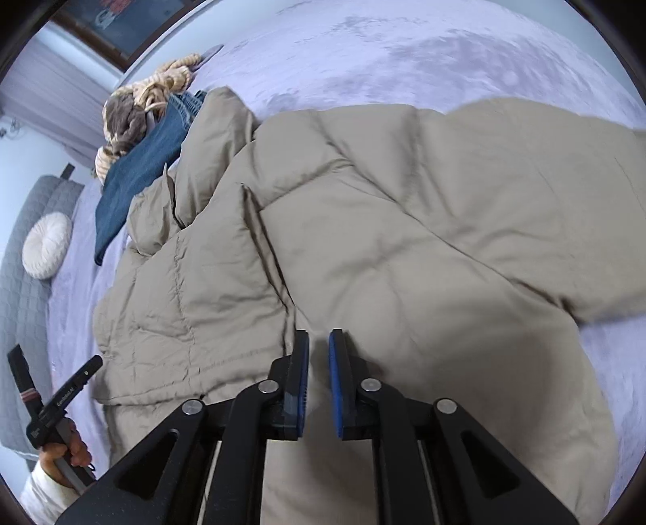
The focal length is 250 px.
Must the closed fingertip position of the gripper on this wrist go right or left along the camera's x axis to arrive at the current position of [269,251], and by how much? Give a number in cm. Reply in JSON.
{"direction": "left", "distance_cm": 3.2}

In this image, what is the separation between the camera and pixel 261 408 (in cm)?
6.7

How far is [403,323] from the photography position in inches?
4.32

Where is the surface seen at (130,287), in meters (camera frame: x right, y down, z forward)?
(-0.218, 0.012, 0.234)

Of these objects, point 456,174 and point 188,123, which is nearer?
point 456,174

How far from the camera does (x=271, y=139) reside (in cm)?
17.0

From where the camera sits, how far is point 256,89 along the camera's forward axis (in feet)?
1.05

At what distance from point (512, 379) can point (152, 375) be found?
0.868 ft

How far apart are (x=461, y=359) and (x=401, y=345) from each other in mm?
29

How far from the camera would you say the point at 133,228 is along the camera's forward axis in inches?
9.33

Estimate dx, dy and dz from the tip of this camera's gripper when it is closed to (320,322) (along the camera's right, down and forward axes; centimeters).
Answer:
(0.1, -1.2, 0.3)

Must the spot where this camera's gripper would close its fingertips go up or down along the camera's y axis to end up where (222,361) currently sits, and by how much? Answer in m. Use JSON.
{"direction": "down", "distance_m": 0.024}

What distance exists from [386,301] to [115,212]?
590 millimetres

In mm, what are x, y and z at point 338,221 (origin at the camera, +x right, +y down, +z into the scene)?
(13, -31, 138)

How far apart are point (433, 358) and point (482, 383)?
2.6 centimetres

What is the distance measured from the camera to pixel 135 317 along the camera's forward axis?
216 mm

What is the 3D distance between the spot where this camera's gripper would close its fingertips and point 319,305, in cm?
2.2

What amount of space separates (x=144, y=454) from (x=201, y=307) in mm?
143

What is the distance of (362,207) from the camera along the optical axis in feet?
0.43

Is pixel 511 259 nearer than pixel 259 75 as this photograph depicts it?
Yes

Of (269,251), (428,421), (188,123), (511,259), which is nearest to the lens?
(428,421)

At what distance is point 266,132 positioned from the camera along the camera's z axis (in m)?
0.18

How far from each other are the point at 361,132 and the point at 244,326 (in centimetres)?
15.3

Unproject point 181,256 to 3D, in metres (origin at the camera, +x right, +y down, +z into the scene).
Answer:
(-0.117, -0.018, 0.193)

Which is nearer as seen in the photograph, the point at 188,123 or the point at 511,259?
the point at 511,259

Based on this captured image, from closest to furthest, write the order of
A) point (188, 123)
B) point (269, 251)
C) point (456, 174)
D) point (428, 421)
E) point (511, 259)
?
1. point (428, 421)
2. point (511, 259)
3. point (456, 174)
4. point (269, 251)
5. point (188, 123)

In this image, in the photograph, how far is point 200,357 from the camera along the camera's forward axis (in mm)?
175
